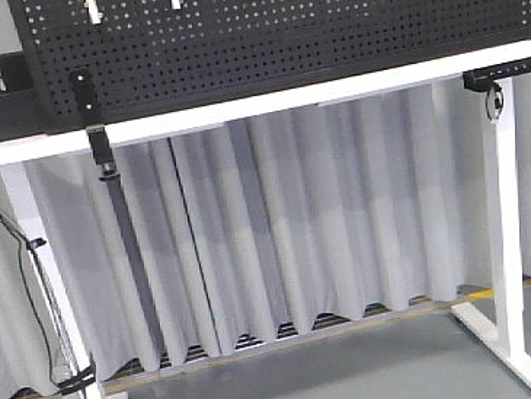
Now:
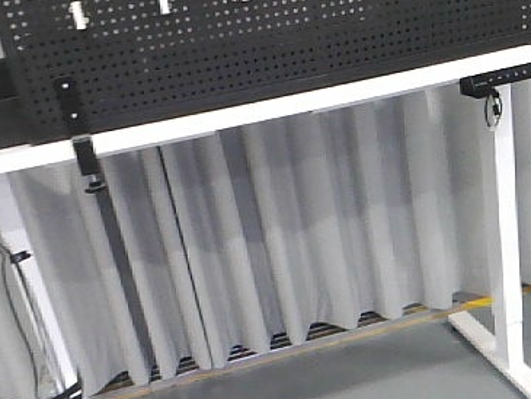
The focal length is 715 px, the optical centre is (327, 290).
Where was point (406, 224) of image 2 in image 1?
[411, 217]
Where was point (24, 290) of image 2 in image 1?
[39, 276]
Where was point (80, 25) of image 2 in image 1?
[95, 19]
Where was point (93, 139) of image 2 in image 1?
[107, 129]
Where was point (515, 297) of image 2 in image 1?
[517, 288]
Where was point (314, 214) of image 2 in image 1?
[320, 206]
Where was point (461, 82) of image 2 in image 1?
[464, 76]
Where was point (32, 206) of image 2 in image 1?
[47, 196]
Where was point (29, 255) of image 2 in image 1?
[45, 242]
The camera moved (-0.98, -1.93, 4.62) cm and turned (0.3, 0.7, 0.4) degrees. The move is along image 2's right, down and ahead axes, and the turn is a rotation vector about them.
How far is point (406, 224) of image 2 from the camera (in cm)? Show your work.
Same point in image 1: (411, 217)
Lens distortion: small
Without the rotation = (411, 217) rotated by (-0.3, -0.7, -0.4) degrees = (402, 220)
Parallax in x = 402 - 406 = -4 px, too small to triangulate
Depth by eye ≈ 214.1 cm
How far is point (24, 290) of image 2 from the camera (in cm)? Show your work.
Same point in image 1: (39, 276)
Lens distortion: small
Without the rotation = (39, 276) rotated by (-0.3, -0.7, -0.4) degrees = (29, 282)
Parallax in y = 282 - 290 = -8 px, too small to triangulate
Depth by eye ≈ 142.8 cm
